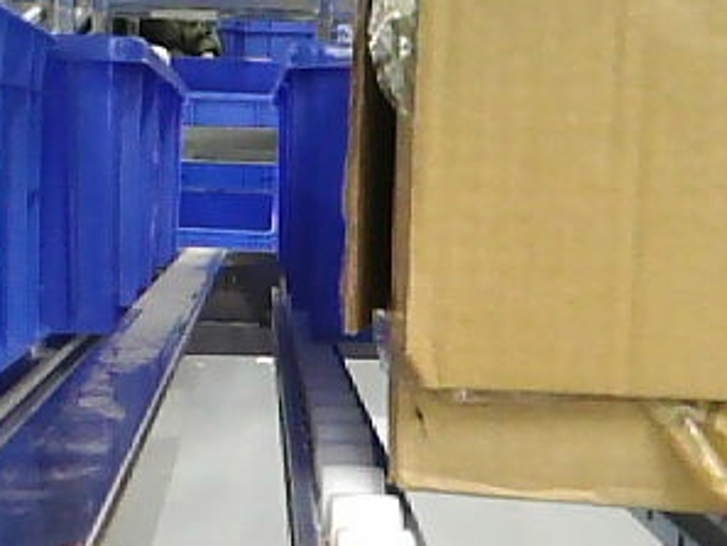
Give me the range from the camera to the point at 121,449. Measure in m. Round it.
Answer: 0.43 metres
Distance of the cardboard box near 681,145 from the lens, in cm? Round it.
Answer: 37 centimetres
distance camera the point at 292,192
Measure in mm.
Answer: 727 millimetres
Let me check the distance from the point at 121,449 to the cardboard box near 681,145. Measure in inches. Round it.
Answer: 9 inches
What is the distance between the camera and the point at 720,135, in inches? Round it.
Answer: 15 inches
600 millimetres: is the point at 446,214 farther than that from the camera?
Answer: no
